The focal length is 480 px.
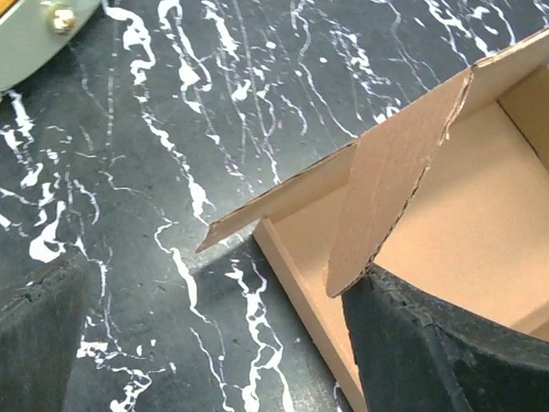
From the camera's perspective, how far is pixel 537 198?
1.428 feet

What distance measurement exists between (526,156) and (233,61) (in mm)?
270

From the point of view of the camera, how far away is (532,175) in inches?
17.29

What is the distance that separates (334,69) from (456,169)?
0.137 m

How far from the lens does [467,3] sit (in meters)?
0.470

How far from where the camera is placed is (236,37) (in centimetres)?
42.4

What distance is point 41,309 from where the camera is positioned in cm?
10.2

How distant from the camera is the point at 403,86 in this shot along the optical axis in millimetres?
440

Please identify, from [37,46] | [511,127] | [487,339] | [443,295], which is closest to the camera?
[487,339]

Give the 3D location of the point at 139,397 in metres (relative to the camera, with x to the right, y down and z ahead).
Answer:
(-0.101, 0.143, 0.348)

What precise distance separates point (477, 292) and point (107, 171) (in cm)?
31.7

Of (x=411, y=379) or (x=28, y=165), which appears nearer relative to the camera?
(x=411, y=379)

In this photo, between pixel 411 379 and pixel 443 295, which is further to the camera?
pixel 443 295

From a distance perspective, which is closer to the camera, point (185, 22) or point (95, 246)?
point (95, 246)

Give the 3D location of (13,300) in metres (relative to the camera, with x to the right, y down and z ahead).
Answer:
(-0.053, 0.019, 0.092)

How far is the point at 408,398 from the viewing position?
99mm

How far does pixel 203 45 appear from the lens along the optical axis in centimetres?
41.7

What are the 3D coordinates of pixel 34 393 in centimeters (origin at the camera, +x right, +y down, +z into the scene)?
(-5.3, 4.1, 10.0)

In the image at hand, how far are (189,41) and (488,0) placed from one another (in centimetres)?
28.9

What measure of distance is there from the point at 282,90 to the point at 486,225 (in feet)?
0.680

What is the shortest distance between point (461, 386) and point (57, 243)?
346mm

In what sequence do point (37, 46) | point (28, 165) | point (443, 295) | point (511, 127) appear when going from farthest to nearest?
point (511, 127) → point (443, 295) → point (28, 165) → point (37, 46)

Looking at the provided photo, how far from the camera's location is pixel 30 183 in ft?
1.204
